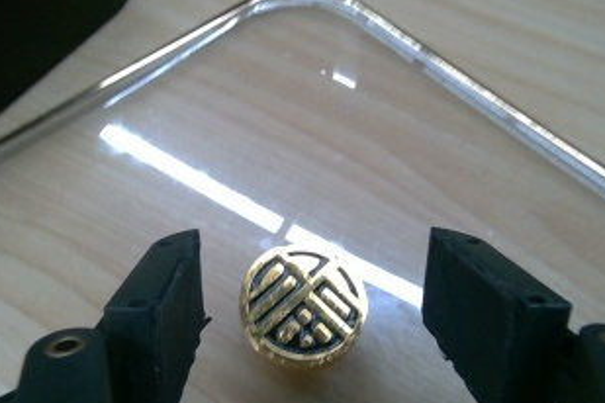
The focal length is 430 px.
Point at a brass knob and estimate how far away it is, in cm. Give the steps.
Pixel: (302, 292)
Edges: (241, 307), (367, 307)
Apparent size = 367 - 241 = 126 px
Actual size ~ 3.7 cm
Depth = focal length * actual size / apparent size = 430 * 3.7 / 126 = 12.6 cm
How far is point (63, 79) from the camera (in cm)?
18.2
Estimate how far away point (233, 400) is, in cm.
12.6
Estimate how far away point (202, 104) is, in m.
0.18
